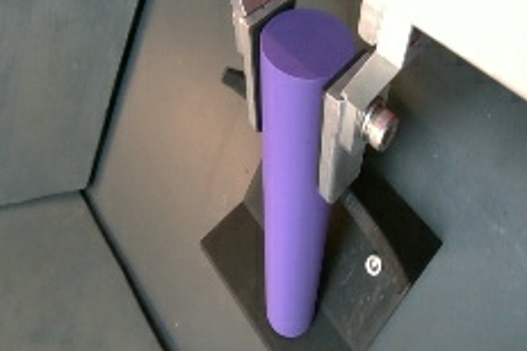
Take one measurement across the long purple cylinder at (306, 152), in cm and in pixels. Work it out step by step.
Physical span ≈ 15.0 cm
Edge pixels: (306, 10), (306, 329)
Span in pixels = 329 - 10 = 319 px
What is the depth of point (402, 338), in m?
0.221
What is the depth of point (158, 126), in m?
0.325
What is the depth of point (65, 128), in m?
0.358
